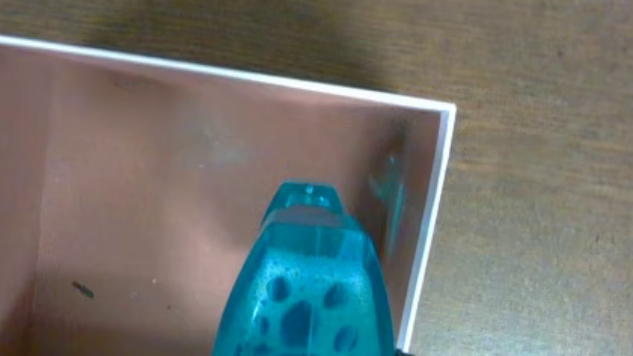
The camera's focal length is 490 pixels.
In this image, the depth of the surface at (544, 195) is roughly 25.9cm.
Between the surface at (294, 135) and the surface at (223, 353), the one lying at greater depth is the surface at (294, 135).
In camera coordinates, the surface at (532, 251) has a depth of 26.1cm.
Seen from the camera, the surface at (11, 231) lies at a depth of 23.3cm.
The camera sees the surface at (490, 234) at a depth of 26.1cm.
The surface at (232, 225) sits 26.1cm from the camera.
